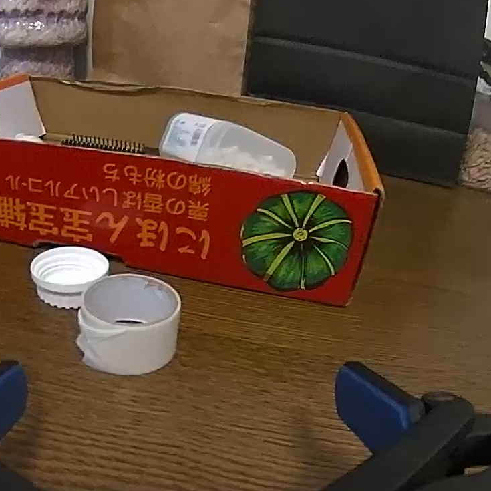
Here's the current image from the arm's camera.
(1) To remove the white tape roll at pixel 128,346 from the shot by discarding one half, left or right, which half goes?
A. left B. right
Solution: A
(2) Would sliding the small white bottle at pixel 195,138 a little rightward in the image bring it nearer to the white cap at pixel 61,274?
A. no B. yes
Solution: A
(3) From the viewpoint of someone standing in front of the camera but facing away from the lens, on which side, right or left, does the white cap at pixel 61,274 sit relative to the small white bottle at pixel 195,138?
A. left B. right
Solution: A
